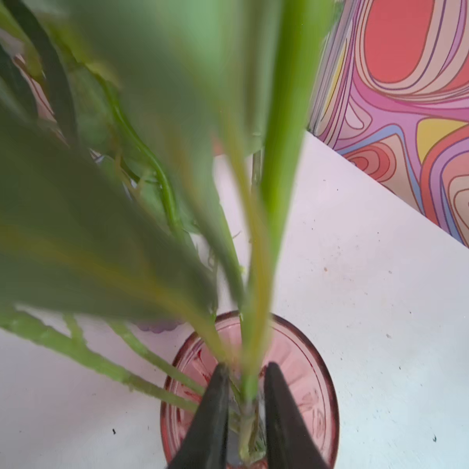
Straight-line range from the fingertips to the pink vase: 9.1 cm.
